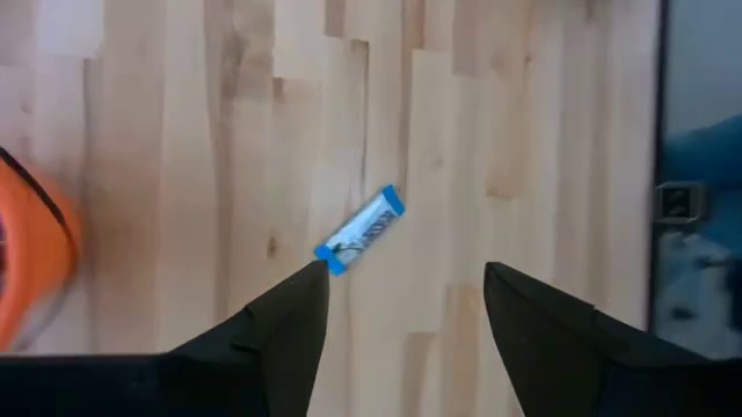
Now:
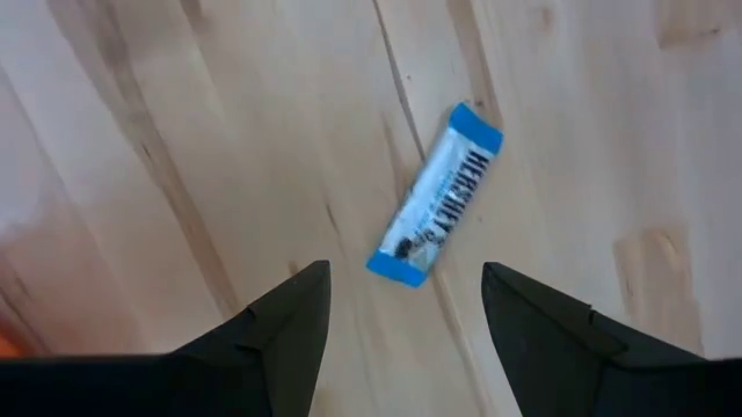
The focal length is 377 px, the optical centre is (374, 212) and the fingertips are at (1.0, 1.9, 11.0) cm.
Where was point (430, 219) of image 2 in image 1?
[357, 237]
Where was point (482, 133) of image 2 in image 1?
[396, 203]
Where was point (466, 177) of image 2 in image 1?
[382, 222]
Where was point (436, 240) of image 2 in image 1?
[357, 250]
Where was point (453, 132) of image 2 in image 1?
[383, 197]
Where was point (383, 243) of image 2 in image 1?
[328, 241]
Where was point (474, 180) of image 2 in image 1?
[385, 224]
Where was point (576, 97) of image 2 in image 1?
[443, 205]
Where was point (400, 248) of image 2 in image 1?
[336, 247]
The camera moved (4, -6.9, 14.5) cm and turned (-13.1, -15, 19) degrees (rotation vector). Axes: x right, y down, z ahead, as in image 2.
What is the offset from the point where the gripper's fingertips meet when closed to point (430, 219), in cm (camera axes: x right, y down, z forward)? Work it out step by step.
Same point in image 1: (357, 237)
Lens distortion: small
Without the rotation = (357, 237) rotated by (13.1, 15, -19) degrees = (451, 138)
Parallax in y = 138 - 219 = -81 px
Pixels from centre = 138 - 212 = -74 px
Depth = (focal length * move down - pixels from centre * move ahead) / parallax = (377 * (-6.9) - (-74) * 14.5) / (-81) = (-2601.3 - (-1073)) / (-81) = -1528.3 / (-81) = 18.9 cm
Right of the camera = (x - centre x) * depth / focal length = (430 - 374) * 18.9 / 377 = 2.8 cm
Down from the camera = (y - centre y) * depth / focal length = (219 - 212) * 18.9 / 377 = 0.4 cm
From the fingertips = (right, down, depth) - fingertips = (2.8, 0.4, 18.9) - (1.0, 1.9, 11.0) = (1.8, -1.5, 7.9) cm
Would closing now pinch that exact spot? no
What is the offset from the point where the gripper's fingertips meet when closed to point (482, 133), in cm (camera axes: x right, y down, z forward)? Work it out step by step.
Same point in image 1: (396, 203)
Lens distortion: small
Without the rotation = (396, 203) rotated by (13.1, 15, -19) degrees = (480, 88)
Parallax in y = 88 - 133 = -45 px
Pixels from centre = 88 - 212 = -124 px
Depth = (focal length * move down - pixels from centre * move ahead) / parallax = (377 * (-6.9) - (-124) * 14.5) / (-45) = (-2601.3 - (-1798)) / (-45) = -803.3 / (-45) = 17.9 cm
Right of the camera = (x - centre x) * depth / focal length = (482 - 374) * 17.9 / 377 = 5.1 cm
Down from the camera = (y - centre y) * depth / focal length = (133 - 212) * 17.9 / 377 = -3.8 cm
From the fingertips = (right, down, depth) - fingertips = (5.1, -3.8, 17.9) - (1.0, 1.9, 11.0) = (4.1, -5.7, 6.9) cm
Would closing now pinch that exact spot? no
